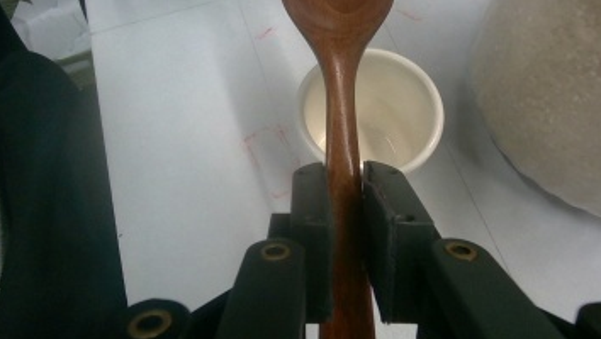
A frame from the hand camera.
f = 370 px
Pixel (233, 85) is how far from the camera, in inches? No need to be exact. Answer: Looks like 10in.
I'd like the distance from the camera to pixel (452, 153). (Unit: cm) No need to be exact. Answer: Approximately 22cm.
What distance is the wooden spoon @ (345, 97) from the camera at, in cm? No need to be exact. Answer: Close to 10cm.
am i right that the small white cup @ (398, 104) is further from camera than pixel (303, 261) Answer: Yes.
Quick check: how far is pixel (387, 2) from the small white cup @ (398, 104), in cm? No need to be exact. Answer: About 8cm.
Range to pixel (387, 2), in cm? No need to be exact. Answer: 11cm or so.
